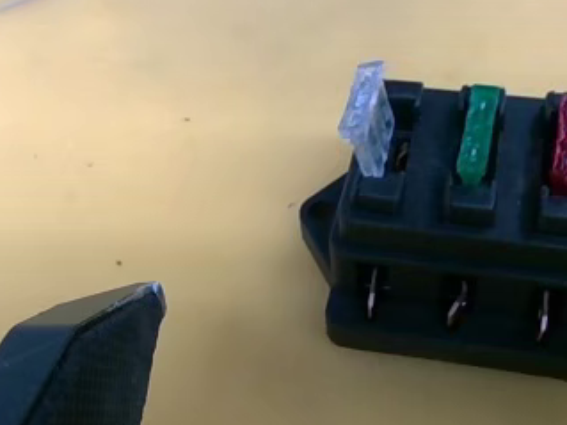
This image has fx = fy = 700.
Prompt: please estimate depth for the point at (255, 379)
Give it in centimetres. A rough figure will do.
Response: That's 13cm.

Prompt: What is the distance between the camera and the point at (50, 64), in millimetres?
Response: Around 199mm.

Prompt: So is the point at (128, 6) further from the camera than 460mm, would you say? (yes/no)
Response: No.

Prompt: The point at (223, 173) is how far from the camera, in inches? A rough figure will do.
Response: About 6in.

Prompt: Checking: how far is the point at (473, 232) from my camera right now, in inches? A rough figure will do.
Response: Estimated at 4in.

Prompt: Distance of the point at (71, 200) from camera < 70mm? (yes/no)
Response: No.

